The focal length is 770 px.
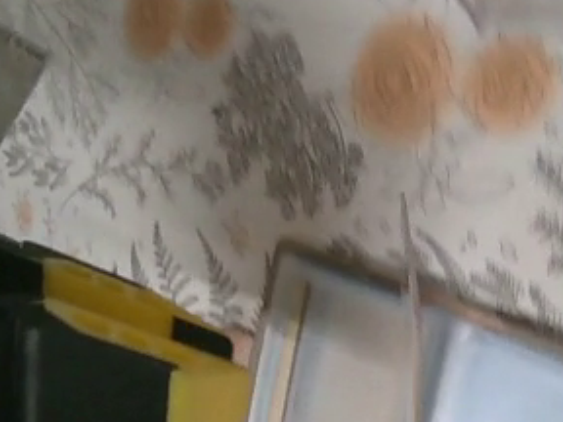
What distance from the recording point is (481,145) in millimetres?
226

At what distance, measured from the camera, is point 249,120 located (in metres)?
0.30

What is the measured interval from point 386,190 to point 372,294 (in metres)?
0.04

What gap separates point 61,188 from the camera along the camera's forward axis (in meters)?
0.41

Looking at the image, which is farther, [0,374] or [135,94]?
[135,94]

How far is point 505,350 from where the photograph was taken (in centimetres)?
20.8

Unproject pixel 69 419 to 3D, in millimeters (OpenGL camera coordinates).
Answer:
(-49, -49, -185)

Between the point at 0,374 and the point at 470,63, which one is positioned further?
the point at 470,63

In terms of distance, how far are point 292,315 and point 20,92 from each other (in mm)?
120

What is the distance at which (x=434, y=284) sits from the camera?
23.5cm

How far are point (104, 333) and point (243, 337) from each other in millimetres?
115

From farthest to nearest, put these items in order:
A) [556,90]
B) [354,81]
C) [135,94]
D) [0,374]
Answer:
1. [135,94]
2. [354,81]
3. [556,90]
4. [0,374]

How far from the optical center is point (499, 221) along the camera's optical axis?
0.22m

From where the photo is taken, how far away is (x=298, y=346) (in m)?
0.27

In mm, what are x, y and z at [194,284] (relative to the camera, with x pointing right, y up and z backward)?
(-35, -31, -324)

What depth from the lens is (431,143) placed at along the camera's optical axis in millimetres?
240

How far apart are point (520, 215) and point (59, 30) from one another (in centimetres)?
28.3
